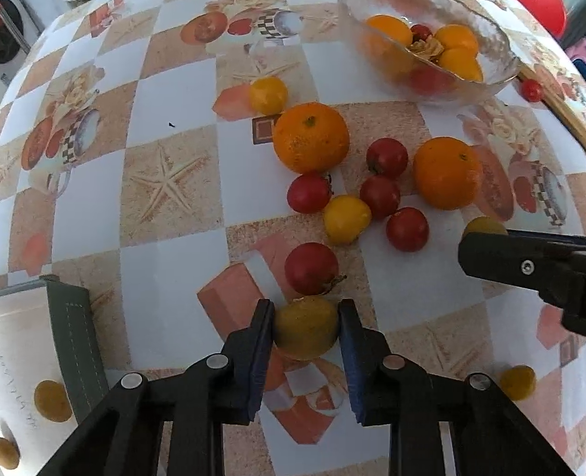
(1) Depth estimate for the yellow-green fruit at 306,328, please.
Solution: I'd estimate 10.4 cm.
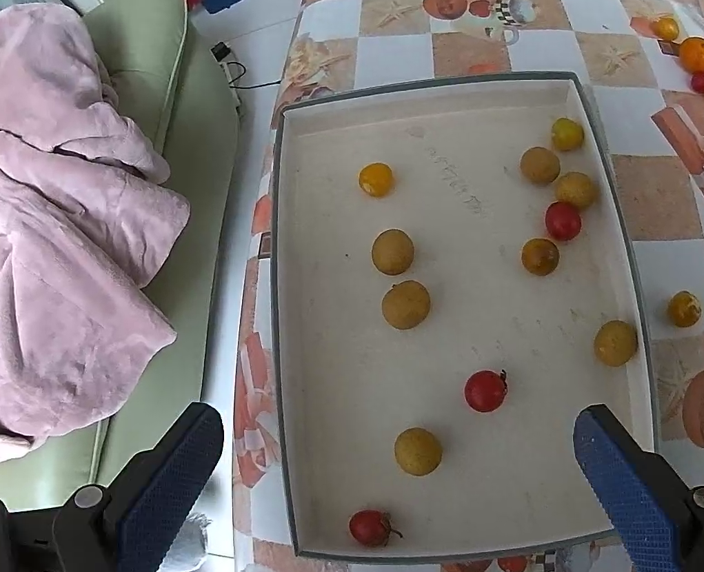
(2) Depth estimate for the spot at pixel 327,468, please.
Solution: I'd estimate 24.6 cm.
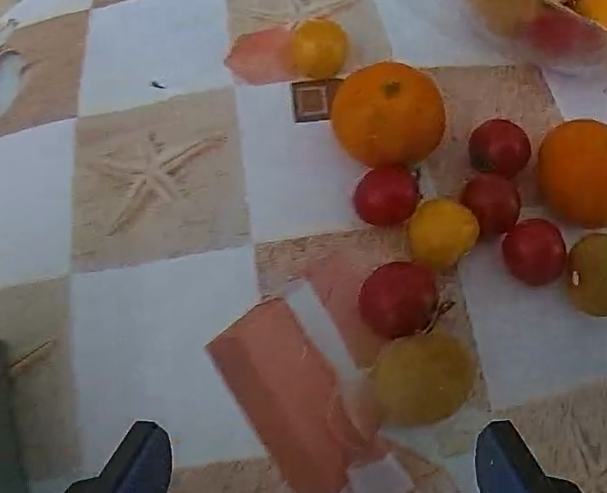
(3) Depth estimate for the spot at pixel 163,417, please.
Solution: I'd estimate 14.9 cm.
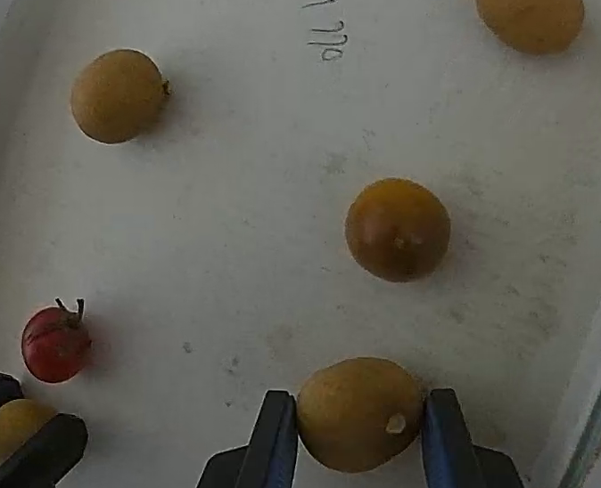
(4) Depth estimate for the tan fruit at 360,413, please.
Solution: I'd estimate 11.0 cm.
